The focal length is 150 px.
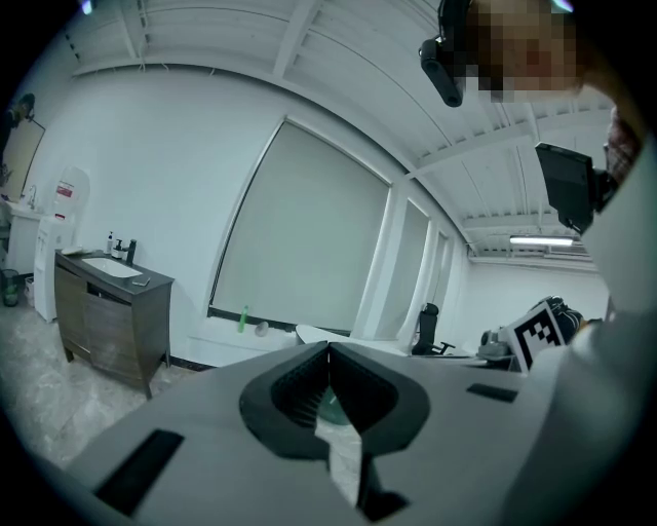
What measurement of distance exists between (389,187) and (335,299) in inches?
68.07

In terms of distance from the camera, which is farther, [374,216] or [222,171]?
[374,216]

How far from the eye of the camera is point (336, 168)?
161.8 centimetres

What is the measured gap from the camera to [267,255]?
135.8 centimetres

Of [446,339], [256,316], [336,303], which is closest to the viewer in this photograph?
[256,316]

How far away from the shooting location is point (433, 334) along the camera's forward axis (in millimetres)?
2087

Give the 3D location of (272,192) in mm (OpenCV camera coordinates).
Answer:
(-530, -690, 1336)

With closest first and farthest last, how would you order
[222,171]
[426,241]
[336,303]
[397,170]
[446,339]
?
[222,171]
[336,303]
[397,170]
[426,241]
[446,339]

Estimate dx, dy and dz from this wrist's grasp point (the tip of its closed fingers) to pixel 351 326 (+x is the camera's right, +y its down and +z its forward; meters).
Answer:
(0.270, 0.688, 1.715)

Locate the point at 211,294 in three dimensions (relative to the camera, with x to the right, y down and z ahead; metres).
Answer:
(-1.017, 0.248, 1.157)

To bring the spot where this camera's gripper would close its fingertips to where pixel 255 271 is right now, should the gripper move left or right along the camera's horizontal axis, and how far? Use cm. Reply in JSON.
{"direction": "left", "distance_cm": 66.8}

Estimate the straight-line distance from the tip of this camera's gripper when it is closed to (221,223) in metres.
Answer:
1.271

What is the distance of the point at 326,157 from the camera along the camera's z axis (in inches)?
61.30

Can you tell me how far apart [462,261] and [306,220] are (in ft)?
12.068

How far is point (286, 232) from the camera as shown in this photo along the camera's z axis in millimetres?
1424

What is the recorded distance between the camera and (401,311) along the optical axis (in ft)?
7.336

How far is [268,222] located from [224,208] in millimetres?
413

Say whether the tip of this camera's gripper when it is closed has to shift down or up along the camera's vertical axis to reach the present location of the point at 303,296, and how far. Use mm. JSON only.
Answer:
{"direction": "down", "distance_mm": 254}

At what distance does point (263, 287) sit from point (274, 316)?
1.028ft

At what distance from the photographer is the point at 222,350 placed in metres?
1.048

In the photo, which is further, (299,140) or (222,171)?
(299,140)

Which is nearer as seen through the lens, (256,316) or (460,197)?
(256,316)

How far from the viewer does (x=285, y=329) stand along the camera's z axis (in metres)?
1.532

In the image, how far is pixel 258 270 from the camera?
4.355ft

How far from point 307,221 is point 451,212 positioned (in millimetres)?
2564

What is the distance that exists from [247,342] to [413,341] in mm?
2293

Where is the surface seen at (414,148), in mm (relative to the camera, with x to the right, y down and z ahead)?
(1132, -1561, 1619)
